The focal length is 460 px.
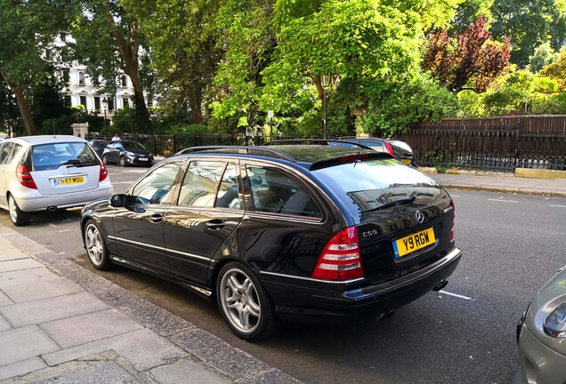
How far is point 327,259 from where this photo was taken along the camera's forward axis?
128 inches

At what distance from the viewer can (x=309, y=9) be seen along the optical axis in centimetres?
1811

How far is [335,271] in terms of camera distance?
10.6 ft

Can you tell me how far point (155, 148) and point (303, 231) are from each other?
96.9 ft

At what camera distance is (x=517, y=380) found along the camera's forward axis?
2482 millimetres

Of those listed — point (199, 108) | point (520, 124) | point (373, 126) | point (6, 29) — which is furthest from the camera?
point (199, 108)

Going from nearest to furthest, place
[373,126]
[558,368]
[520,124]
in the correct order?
[558,368], [520,124], [373,126]

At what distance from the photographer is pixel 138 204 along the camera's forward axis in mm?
4938

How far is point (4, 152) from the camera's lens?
9.66m

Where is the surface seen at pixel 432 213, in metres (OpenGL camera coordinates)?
(1.26, -0.18, -3.84)

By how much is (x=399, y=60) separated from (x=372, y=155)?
47.4 ft

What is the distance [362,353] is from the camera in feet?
11.8

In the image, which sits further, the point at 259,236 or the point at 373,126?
the point at 373,126

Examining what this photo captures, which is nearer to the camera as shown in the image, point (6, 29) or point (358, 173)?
point (358, 173)

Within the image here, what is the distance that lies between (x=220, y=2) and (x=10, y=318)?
22261 millimetres

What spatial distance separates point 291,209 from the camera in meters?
3.54

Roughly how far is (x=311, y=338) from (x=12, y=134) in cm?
5937

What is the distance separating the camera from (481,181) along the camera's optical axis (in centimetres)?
1481

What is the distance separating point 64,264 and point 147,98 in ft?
139

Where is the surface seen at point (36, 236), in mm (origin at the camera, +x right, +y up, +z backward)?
(-4333, -791, -8023)

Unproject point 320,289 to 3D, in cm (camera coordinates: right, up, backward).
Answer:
(27, -70, -326)

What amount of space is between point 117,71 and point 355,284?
39807 mm

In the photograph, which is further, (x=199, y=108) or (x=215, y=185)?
(x=199, y=108)
